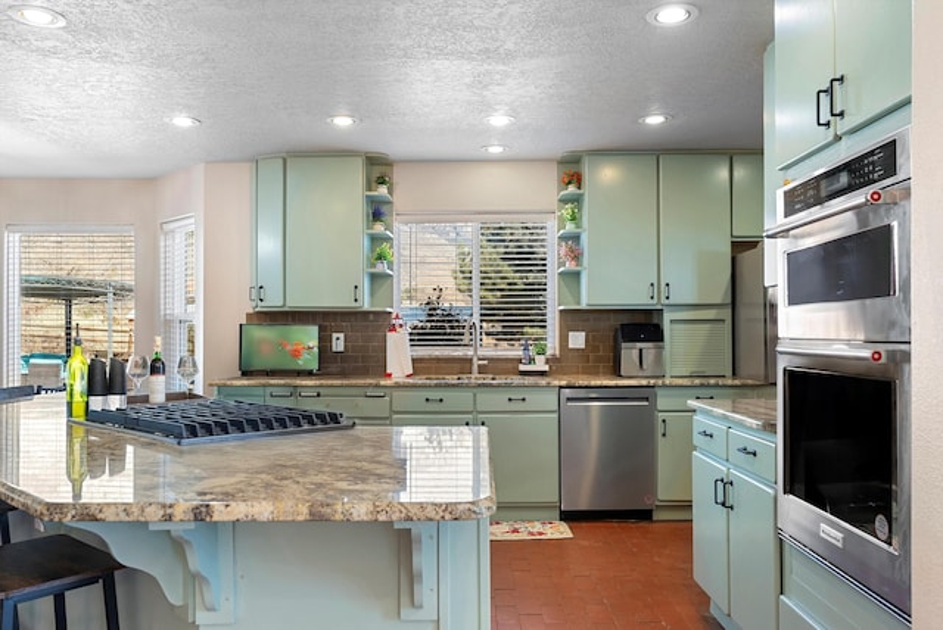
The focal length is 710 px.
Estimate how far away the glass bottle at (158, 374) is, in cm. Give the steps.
Endpoints: (157, 336), (156, 404)
Physical size ≈ 25.7 cm
Size in the image = √((157 - 156)² + (404 - 336)²) = 68 px
Depth = focal length · physical size / size in the image = 710 · 25.7 / 68 = 268.3 cm
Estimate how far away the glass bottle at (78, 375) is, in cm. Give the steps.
Endpoints: (78, 330), (76, 419)
Physical size ≈ 31.0 cm
Size in the image = √((78 - 76)² + (419 - 330)²) = 89 px
Depth = focal length · physical size / size in the image = 710 · 31.0 / 89 = 247.3 cm
